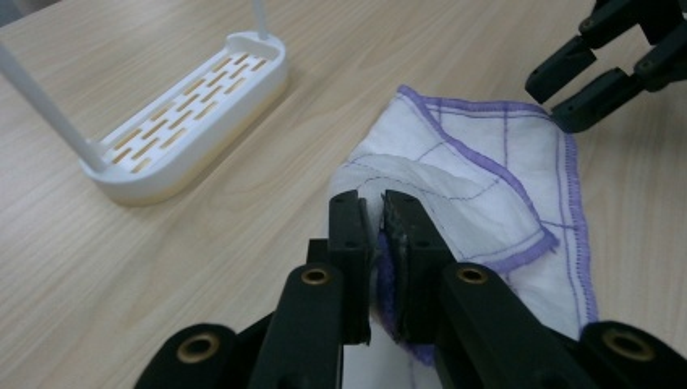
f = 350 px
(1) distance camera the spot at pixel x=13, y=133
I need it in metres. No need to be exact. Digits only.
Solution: 0.26
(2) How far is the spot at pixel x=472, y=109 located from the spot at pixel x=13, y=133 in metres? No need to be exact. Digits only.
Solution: 0.33
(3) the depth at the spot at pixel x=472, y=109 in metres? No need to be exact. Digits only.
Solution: 0.25
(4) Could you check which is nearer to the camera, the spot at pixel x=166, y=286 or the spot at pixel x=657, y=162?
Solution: spot at pixel x=166, y=286
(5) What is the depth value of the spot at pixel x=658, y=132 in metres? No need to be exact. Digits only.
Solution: 0.24
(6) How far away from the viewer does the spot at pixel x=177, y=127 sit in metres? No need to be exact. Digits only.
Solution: 0.24
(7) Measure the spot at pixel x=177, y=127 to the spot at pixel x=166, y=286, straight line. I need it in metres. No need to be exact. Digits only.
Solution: 0.11
